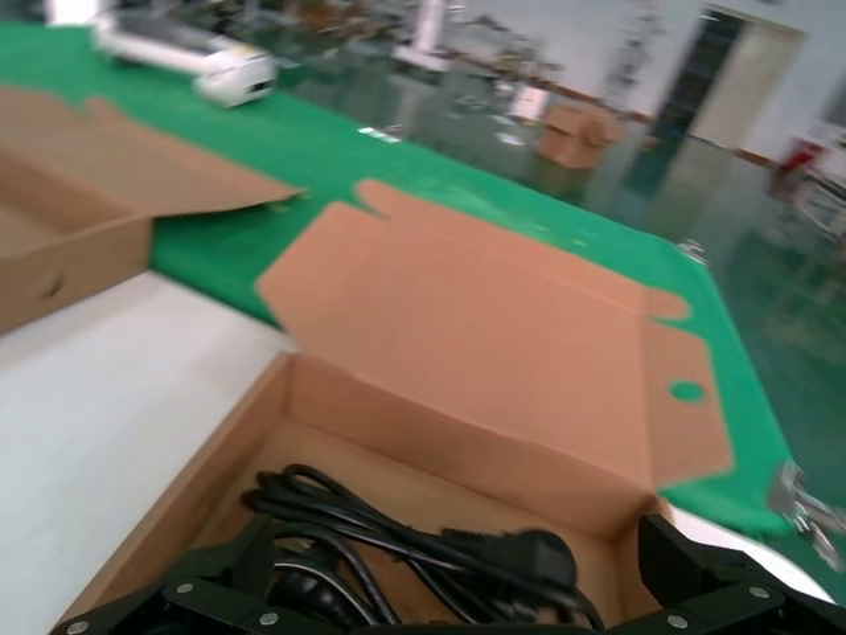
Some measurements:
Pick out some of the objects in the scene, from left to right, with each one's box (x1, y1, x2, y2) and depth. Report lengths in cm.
- brown cardboard carton: [0, 86, 299, 333]; 41.6 cm
- green tablecloth: [0, 24, 789, 534]; 74.1 cm
- open cardboard box: [67, 181, 731, 624]; 33.8 cm
- white robotic device: [93, 9, 278, 107]; 73.8 cm
- black power cable: [243, 464, 604, 631]; 25.0 cm
- brown cardboard carton: [538, 105, 624, 169]; 341.1 cm
- silver metal clamp: [768, 462, 846, 572]; 39.5 cm

